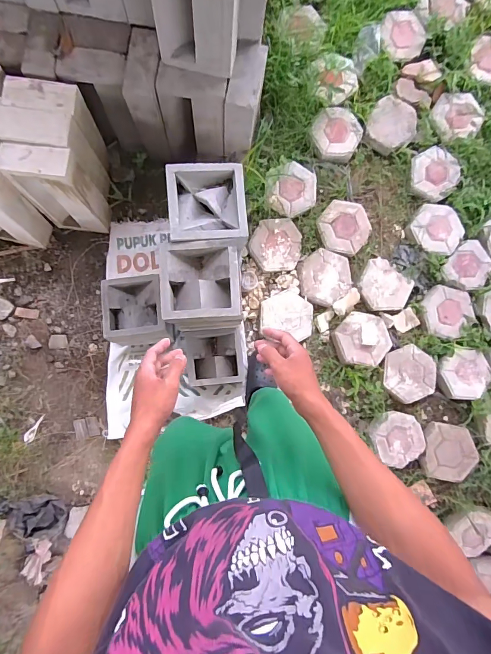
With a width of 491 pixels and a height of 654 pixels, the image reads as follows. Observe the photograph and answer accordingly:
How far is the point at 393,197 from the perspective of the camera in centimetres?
147.2

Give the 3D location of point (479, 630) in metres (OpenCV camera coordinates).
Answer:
(0.154, 0.200, 0.245)

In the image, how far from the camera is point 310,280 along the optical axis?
1402mm

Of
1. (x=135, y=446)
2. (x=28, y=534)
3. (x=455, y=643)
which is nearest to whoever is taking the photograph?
(x=455, y=643)

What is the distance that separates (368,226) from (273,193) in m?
0.382

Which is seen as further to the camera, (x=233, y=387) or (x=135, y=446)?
(x=233, y=387)

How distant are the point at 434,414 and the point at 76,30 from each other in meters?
1.744

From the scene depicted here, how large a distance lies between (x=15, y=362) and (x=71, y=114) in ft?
2.858

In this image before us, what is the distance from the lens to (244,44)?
3.463ft

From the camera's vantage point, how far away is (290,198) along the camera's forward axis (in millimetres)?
1384

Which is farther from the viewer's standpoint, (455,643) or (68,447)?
(68,447)

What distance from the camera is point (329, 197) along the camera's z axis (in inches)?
56.46

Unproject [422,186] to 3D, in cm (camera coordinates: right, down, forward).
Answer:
(68.0, -53.9, 144.3)

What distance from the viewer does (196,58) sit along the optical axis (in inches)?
39.84

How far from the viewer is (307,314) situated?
1.395 metres

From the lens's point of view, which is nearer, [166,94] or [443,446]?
[166,94]

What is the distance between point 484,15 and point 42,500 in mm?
2373

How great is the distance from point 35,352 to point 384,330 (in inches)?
51.18

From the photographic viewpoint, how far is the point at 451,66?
1410 mm

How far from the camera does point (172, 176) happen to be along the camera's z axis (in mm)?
949

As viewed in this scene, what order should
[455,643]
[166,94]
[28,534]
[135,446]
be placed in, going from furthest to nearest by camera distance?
[28,534] > [166,94] > [135,446] > [455,643]

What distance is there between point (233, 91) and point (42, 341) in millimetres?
1066

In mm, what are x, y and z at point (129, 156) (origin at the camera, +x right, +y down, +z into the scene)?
(-419, -618, 1340)
